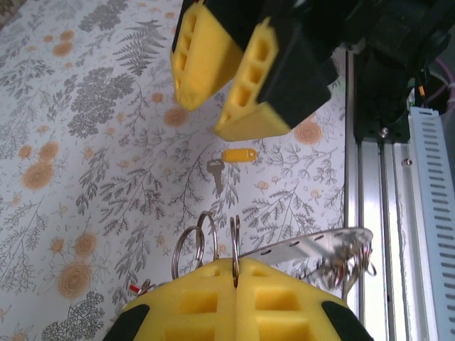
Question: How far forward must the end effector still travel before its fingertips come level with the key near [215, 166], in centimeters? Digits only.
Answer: 28

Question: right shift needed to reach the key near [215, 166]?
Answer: nope

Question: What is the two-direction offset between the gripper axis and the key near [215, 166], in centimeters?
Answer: 2 left, 9 down

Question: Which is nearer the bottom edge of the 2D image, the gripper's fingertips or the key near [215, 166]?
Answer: the gripper's fingertips

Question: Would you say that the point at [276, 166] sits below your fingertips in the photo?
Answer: nope

